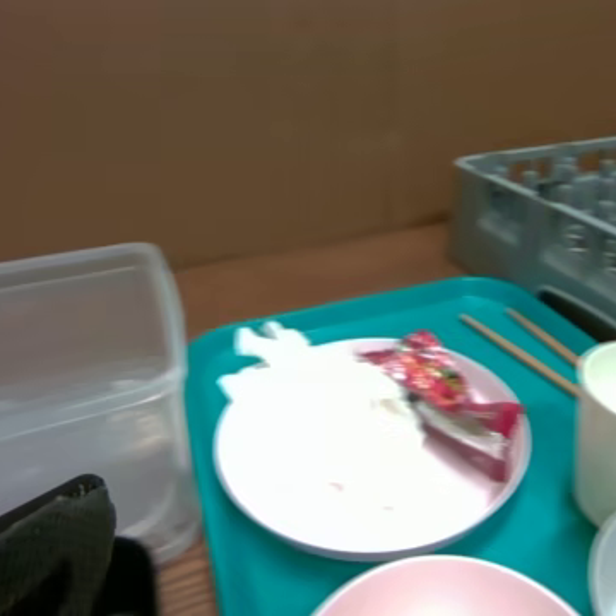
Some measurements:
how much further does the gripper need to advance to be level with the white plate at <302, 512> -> 153 millimetres
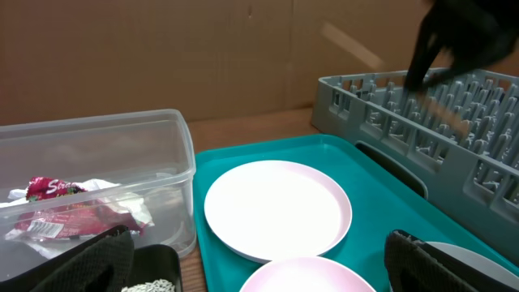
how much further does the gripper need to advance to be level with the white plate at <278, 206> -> 215 millimetres
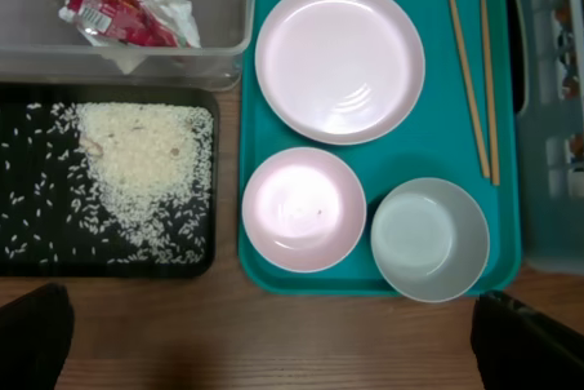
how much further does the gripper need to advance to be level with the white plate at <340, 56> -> 406 millimetres
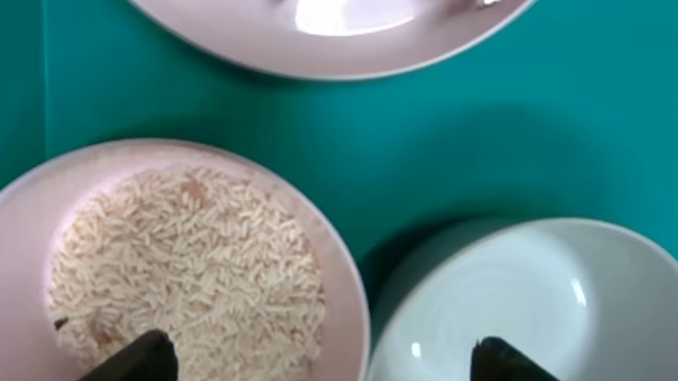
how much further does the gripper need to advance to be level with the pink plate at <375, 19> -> 116 millimetres
